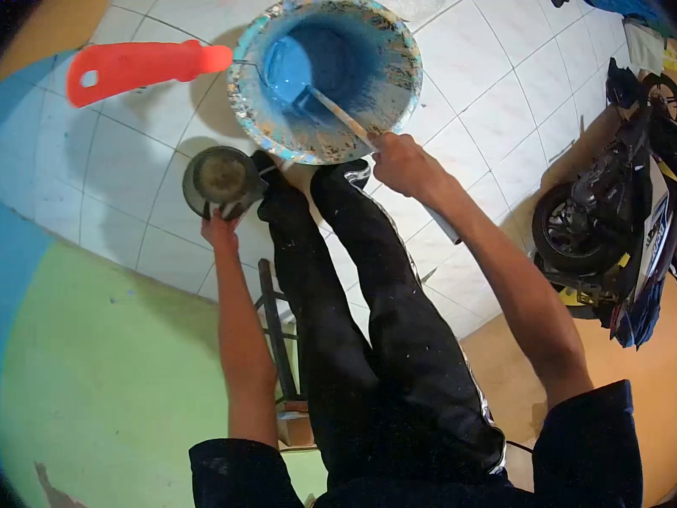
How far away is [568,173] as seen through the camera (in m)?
0.986

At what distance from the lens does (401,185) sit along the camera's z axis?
27.2 cm

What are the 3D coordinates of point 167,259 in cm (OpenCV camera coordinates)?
(-65.2, 1.6, 84.1)

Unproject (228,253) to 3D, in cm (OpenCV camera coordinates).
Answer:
(-19.5, -0.2, 43.8)

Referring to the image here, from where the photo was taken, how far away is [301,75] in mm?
538

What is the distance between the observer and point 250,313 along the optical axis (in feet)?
1.254

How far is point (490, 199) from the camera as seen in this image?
0.974m

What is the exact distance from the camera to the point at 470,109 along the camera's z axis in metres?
0.666

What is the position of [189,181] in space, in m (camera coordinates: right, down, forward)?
(-0.320, -0.157, 0.483)

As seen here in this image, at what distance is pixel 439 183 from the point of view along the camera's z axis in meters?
0.251

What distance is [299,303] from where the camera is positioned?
0.437 metres

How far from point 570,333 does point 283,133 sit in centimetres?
50.1

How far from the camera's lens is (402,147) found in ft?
0.909
